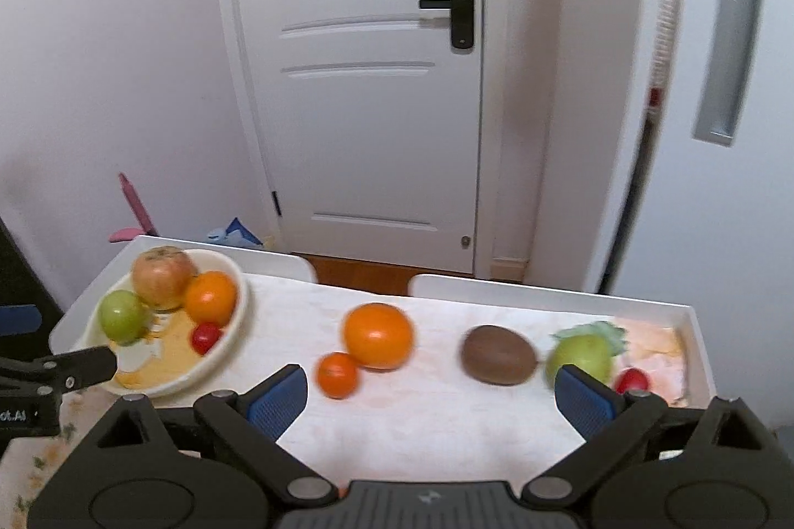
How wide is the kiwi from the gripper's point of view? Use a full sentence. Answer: The real-world width of the kiwi is close to 2.5 in.
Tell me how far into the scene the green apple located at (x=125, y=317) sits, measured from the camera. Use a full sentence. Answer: By my estimate, the green apple located at (x=125, y=317) is 12.9 in from the camera.
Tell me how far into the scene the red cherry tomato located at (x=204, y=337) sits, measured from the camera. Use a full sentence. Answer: From the lens, the red cherry tomato located at (x=204, y=337) is about 13.0 in away.
